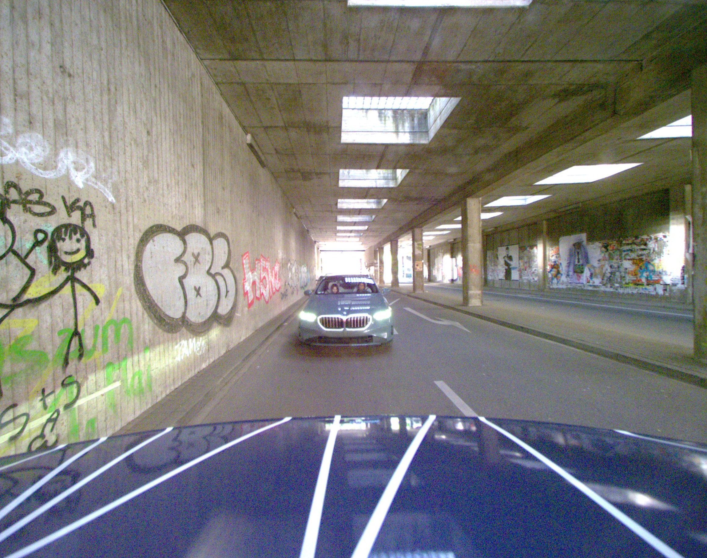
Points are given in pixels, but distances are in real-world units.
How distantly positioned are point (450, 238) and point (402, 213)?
54.5ft

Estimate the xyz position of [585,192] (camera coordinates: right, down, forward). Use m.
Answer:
(10.08, -3.80, 12.84)

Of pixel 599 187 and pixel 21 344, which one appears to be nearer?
pixel 21 344

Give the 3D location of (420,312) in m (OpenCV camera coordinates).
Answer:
(2.55, 1.32, 11.17)

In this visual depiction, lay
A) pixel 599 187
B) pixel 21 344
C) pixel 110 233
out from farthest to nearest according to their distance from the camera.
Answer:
1. pixel 599 187
2. pixel 110 233
3. pixel 21 344

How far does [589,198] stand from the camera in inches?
565

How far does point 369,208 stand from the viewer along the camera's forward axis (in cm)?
1485

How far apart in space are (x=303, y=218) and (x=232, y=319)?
12138 mm

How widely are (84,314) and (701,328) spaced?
7242 mm

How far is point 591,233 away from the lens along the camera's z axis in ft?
50.2

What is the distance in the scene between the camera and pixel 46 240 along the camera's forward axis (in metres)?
1.94

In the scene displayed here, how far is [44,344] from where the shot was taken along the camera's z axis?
1.93m

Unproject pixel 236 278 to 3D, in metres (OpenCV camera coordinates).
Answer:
(-2.52, -0.01, 5.82)

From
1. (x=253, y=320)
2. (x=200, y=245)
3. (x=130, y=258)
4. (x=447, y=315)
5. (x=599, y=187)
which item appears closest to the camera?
(x=130, y=258)

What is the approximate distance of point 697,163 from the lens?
13.2ft

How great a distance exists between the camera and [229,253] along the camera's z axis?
18.2 ft

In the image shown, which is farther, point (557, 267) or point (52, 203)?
point (557, 267)

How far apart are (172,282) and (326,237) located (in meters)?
23.0

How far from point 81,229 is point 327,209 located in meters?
12.6

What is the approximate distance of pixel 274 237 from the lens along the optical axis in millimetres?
9650

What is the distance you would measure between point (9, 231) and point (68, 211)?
0.47 meters

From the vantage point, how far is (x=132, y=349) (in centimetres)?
280

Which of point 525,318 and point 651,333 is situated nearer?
point 651,333
